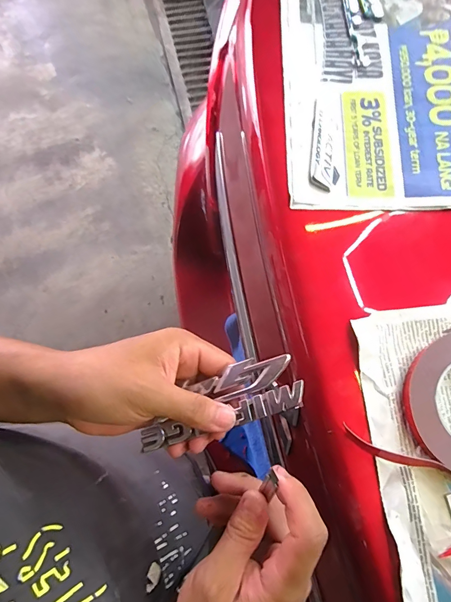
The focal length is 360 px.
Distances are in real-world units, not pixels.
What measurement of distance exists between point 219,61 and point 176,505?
66.1 centimetres

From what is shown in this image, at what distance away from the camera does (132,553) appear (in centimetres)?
27.8

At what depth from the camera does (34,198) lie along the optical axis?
1748 millimetres

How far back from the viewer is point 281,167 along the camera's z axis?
37.8 cm

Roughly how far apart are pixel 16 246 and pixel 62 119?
2.204 ft

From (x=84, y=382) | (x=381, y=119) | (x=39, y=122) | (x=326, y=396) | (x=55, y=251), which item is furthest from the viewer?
(x=39, y=122)

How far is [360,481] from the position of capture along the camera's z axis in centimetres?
26.5

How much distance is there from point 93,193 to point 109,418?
168.0 centimetres

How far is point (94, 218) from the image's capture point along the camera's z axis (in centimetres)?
171.8

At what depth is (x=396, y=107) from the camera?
1.304 ft

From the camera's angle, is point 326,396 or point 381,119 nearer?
point 326,396

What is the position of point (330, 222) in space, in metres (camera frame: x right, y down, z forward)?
(0.102, -0.072, 0.349)

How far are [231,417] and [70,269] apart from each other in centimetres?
153.8

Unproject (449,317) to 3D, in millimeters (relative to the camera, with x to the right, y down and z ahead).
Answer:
(203, 16, 308)

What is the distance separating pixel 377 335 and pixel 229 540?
0.201 metres

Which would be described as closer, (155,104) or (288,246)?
(288,246)

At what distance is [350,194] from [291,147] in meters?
0.078

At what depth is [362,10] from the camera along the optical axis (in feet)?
1.485

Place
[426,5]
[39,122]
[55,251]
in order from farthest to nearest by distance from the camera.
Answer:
[39,122] → [55,251] → [426,5]

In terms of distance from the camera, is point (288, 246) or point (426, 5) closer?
point (288, 246)

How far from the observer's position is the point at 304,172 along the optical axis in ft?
1.215

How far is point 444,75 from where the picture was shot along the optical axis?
0.406m

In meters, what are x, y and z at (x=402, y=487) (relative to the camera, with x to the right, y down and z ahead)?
(0.142, 0.150, 0.258)
